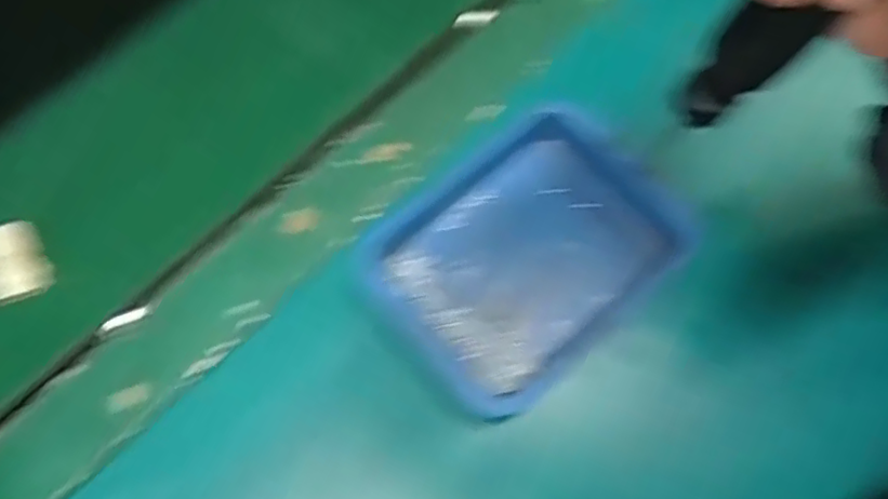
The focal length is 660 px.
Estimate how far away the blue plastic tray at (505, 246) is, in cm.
36.1
